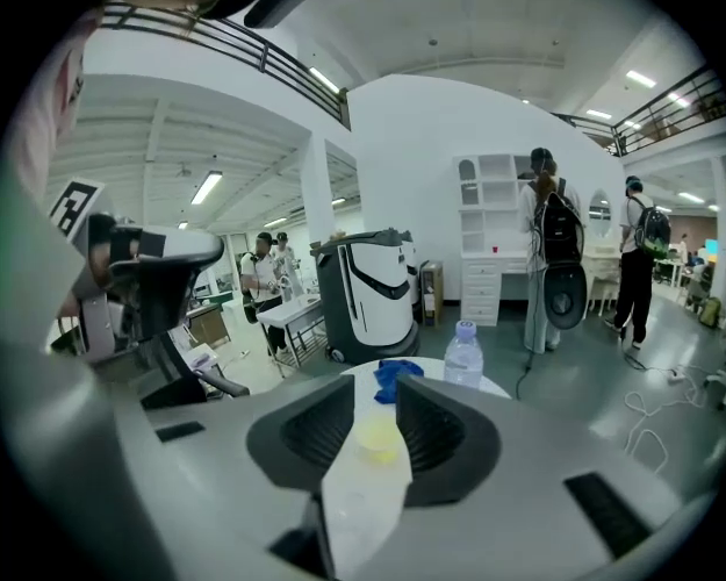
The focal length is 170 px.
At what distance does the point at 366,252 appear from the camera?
111.5 centimetres

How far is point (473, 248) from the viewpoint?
172.1cm

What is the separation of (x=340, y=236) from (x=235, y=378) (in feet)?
6.658

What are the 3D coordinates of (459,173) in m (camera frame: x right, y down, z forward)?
(1.030, -1.268, 1.513)

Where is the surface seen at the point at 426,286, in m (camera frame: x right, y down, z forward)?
(0.628, -0.039, 1.647)

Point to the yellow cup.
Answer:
(378, 435)

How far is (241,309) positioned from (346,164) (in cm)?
330.4

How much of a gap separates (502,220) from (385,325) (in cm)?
174.3

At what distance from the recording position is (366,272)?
1145 millimetres

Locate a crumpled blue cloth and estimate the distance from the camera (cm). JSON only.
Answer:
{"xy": [390, 372], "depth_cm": 38.8}

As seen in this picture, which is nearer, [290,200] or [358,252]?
[358,252]

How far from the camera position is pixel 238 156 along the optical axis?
5.806 feet

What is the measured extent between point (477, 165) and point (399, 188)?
994mm

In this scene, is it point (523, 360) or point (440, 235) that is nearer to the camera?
point (523, 360)

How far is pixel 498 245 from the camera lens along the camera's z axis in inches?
63.90

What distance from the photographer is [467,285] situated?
5.056 feet

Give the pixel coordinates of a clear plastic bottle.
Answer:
(465,356)

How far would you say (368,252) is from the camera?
1.112 meters

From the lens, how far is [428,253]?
2120 mm

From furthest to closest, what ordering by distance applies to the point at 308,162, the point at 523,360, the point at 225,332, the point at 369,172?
the point at 225,332 → the point at 369,172 → the point at 308,162 → the point at 523,360
